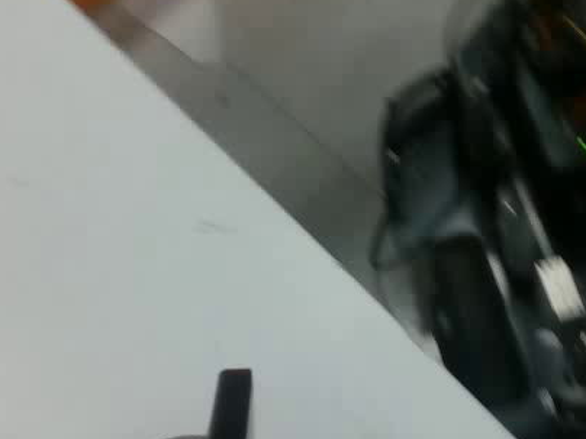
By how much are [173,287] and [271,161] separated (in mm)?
743

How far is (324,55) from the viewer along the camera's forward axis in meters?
1.233

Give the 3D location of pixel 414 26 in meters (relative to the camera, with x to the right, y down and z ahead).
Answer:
(0.167, -0.267, 1.218)

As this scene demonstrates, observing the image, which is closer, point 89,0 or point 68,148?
point 68,148

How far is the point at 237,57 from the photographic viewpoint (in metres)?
1.269

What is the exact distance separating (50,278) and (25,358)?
43 millimetres

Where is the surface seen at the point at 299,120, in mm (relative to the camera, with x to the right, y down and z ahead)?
(9, -134, 1190)

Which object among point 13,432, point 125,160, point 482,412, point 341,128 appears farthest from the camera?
point 341,128

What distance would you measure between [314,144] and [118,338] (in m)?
0.761

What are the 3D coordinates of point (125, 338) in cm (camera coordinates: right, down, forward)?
(-8.2, 5.9, 43.0)

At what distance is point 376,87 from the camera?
1.186 m

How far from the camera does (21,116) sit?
517 mm

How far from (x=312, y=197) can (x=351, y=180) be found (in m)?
0.055

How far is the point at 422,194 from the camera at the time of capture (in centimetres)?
85.6

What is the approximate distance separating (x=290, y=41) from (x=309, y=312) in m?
0.899

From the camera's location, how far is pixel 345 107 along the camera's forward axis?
3.877ft

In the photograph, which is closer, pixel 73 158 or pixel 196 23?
pixel 73 158

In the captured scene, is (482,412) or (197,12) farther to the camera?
(197,12)

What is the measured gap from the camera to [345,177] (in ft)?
3.709

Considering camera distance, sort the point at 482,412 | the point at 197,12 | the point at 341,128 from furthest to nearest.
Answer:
the point at 197,12, the point at 341,128, the point at 482,412

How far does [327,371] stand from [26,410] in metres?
0.148

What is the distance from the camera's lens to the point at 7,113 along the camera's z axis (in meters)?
0.520

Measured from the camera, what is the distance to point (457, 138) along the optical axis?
33.97 inches
